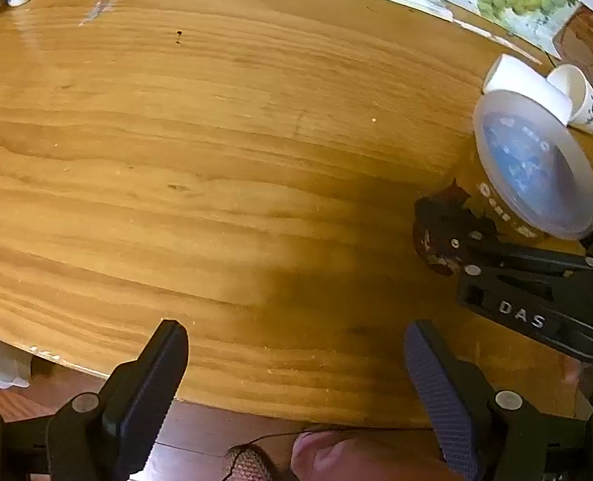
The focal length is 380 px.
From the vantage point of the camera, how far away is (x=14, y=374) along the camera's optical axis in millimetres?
639

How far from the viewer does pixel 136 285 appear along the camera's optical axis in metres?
0.211

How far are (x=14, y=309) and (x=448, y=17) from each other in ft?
1.772

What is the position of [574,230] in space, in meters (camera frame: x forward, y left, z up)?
(0.149, -0.137, 0.004)

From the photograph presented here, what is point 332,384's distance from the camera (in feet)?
0.687

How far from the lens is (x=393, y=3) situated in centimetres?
38.1

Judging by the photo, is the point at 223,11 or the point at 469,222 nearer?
the point at 469,222

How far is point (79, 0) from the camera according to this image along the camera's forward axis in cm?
30.4

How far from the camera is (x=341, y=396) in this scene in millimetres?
207

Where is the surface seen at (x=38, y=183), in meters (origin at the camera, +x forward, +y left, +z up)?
(0.222, 0.185, 0.039)

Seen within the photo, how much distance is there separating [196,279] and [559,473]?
20.4cm

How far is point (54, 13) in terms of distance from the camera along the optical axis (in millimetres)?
292

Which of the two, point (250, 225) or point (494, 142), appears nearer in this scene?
point (494, 142)

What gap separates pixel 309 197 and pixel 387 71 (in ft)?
0.543

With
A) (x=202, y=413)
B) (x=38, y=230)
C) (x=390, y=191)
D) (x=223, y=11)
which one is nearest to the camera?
(x=38, y=230)

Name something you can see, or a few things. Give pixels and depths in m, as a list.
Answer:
- wooden table [169, 139]: 0.253 m

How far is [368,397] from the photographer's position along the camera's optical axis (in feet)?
0.687

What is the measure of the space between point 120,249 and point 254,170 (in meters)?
0.104
